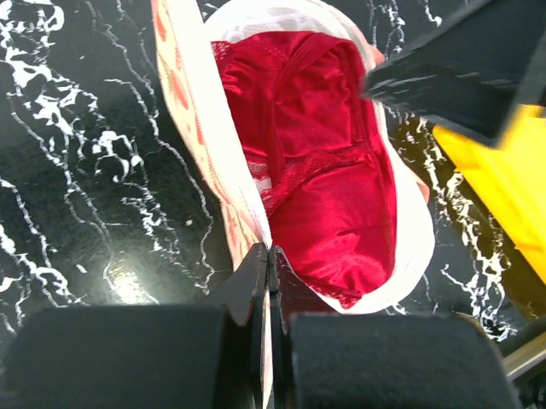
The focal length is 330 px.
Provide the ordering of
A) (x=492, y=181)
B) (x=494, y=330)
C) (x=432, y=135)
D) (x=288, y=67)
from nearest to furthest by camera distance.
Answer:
(x=288, y=67) → (x=492, y=181) → (x=432, y=135) → (x=494, y=330)

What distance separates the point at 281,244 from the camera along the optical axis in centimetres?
28.9

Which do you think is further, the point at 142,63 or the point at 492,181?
the point at 492,181

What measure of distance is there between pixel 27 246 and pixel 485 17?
1.156 feet

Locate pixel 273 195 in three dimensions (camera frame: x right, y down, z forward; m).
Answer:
(-0.001, -0.010, 0.288)

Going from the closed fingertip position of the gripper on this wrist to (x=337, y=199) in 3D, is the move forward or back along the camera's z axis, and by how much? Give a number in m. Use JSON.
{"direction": "forward", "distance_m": 0.142}

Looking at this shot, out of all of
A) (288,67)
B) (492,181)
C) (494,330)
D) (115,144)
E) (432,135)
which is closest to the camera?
(288,67)

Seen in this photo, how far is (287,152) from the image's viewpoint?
28.8 centimetres

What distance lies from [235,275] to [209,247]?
22.2 cm

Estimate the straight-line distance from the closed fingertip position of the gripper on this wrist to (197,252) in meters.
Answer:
0.182

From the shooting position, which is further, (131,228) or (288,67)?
(131,228)

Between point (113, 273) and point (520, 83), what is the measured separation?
0.316 m

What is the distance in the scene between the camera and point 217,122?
5.12 inches

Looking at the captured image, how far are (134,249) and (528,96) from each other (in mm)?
298

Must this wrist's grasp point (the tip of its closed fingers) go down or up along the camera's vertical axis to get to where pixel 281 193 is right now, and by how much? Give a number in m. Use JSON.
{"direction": "up", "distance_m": 0.031}

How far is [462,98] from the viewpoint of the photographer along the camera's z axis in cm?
15.1

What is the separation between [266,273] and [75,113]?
26.9 centimetres

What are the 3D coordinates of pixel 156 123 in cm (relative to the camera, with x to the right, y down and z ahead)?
(-10.7, -7.6, 30.1)

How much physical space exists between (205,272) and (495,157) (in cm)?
29.6

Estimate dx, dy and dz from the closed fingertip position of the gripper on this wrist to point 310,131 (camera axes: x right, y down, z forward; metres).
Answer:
(0.033, -0.085, 0.140)

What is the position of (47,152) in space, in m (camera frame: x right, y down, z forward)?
(-0.195, -0.048, 0.283)

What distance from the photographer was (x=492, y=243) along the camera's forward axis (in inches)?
15.37

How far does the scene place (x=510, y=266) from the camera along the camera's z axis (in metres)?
0.398

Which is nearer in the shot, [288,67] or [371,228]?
[288,67]

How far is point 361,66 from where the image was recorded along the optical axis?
0.926 feet

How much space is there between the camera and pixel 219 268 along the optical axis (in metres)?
0.321

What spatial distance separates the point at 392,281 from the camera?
325 millimetres
